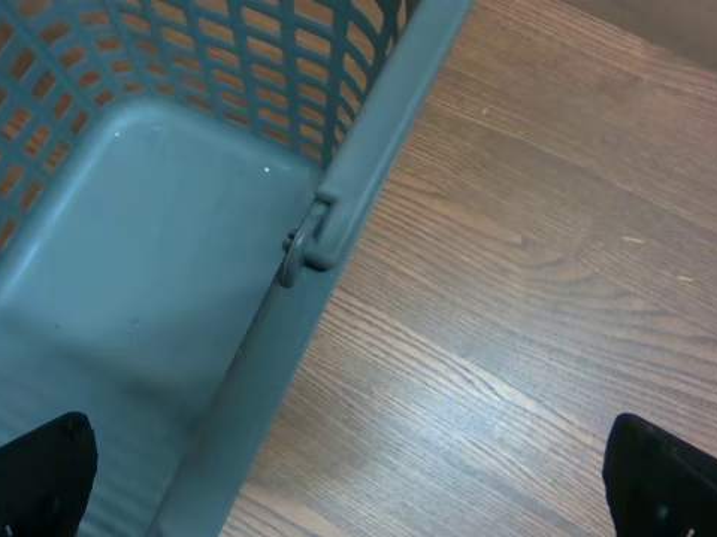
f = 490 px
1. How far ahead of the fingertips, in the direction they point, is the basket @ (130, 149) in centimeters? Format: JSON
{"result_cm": 35.1}
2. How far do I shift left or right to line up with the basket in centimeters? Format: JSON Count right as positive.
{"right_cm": -18.6}
